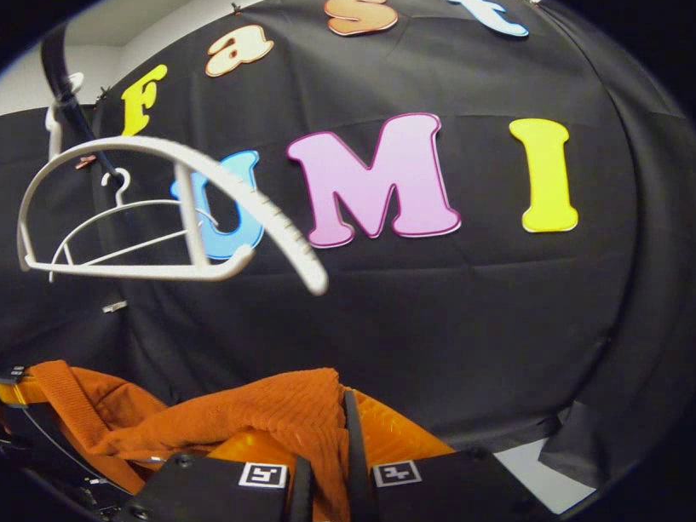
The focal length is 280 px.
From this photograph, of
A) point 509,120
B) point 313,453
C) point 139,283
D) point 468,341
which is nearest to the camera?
point 313,453

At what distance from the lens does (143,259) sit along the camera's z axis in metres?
0.802

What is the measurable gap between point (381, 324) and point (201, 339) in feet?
2.129

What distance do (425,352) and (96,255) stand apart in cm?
122.7

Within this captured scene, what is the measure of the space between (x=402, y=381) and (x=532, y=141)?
775 mm

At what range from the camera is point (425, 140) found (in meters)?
0.485

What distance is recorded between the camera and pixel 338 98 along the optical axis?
502mm

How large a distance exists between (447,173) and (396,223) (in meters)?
0.163

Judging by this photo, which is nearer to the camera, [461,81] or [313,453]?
[313,453]

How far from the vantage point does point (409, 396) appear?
730 mm

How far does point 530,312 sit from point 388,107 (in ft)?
2.035

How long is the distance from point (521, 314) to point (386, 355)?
37.8 centimetres

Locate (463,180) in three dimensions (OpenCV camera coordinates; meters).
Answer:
(0.234, -0.183, 0.494)

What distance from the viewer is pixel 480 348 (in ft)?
2.036

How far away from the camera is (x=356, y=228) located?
1.931 ft

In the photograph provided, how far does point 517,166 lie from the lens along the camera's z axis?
1.481 feet

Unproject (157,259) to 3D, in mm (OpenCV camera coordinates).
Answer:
(-653, -12, 769)

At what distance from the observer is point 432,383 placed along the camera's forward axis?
2.282ft

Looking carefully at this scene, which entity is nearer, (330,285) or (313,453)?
(313,453)

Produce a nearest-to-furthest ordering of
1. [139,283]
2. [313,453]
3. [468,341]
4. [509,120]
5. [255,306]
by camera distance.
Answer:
[313,453] → [509,120] → [468,341] → [255,306] → [139,283]

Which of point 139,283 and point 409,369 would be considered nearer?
point 409,369

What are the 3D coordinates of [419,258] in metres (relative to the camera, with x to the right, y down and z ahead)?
(0.156, -0.007, 0.577)

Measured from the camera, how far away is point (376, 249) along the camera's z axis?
1.948 feet
